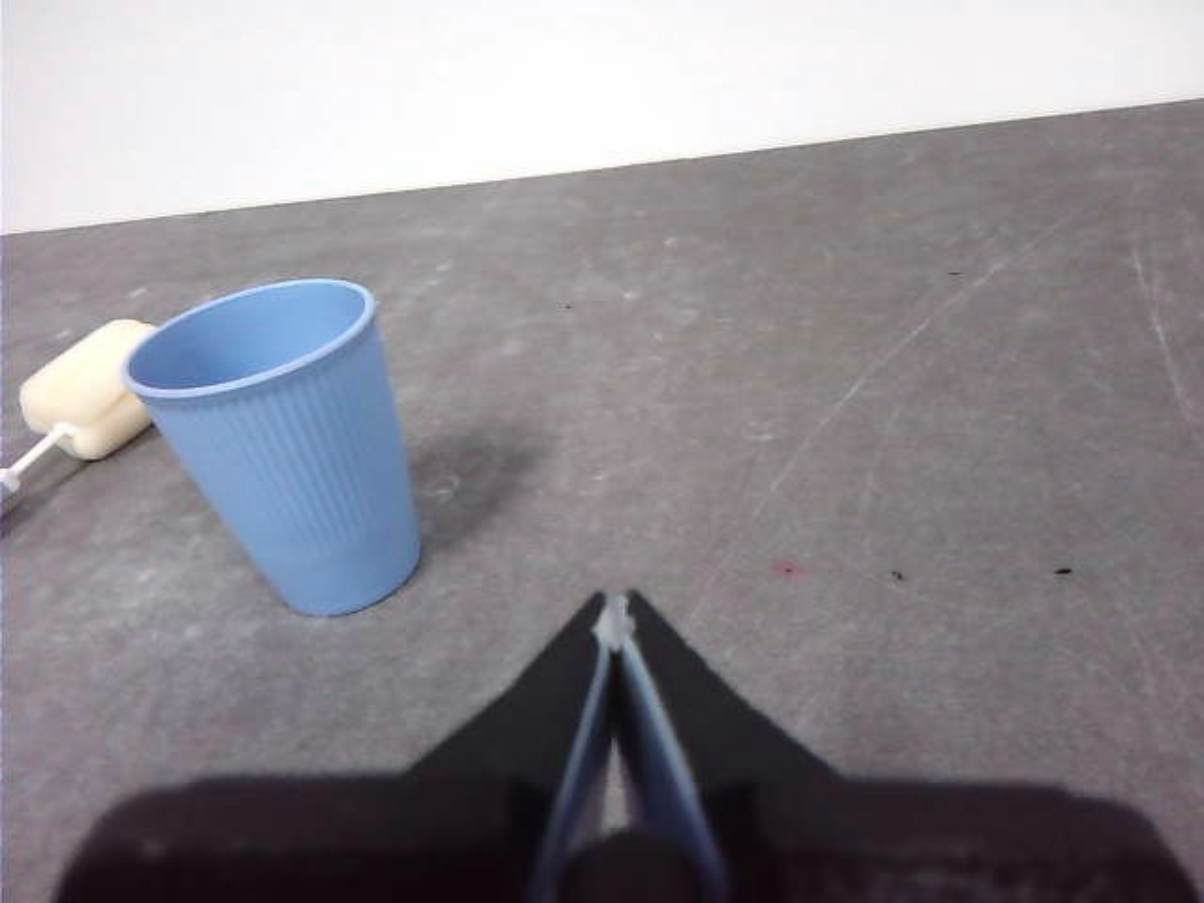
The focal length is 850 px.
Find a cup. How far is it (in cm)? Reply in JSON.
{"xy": [285, 443], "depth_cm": 26.7}
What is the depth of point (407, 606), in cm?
31.6
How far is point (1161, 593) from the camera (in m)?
0.27
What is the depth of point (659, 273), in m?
0.54
